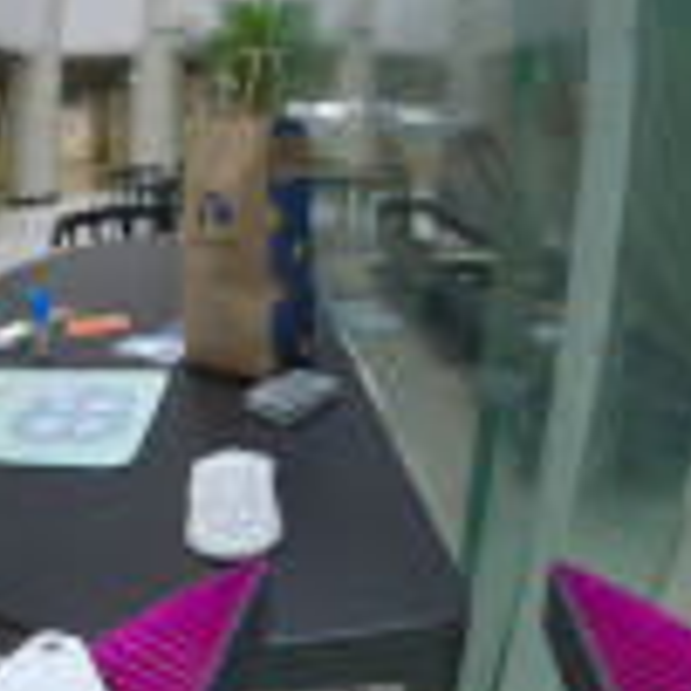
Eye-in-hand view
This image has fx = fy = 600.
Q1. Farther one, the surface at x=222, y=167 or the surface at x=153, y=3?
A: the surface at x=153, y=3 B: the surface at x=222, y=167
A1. A: the surface at x=153, y=3

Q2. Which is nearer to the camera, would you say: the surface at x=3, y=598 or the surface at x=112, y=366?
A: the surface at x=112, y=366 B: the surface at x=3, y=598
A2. B: the surface at x=3, y=598

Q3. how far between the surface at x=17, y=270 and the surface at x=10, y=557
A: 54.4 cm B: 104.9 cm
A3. B: 104.9 cm

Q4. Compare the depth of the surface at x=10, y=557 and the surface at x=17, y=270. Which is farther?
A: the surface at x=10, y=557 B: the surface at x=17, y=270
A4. B: the surface at x=17, y=270

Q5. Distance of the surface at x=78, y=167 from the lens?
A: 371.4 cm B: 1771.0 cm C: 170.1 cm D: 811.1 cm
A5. D: 811.1 cm

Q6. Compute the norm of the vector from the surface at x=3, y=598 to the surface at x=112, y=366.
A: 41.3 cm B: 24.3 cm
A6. A: 41.3 cm

